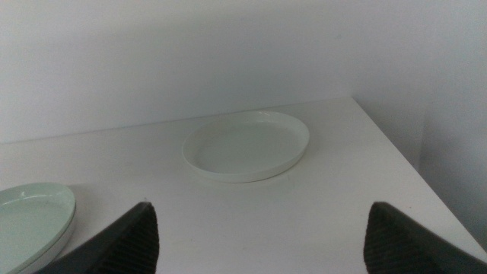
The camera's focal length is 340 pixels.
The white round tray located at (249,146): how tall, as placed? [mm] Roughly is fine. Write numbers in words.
Eighteen millimetres
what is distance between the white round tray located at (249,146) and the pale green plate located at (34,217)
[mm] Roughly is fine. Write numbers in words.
Two hundred ninety millimetres
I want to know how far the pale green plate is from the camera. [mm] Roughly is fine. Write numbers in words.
Four hundred nine millimetres
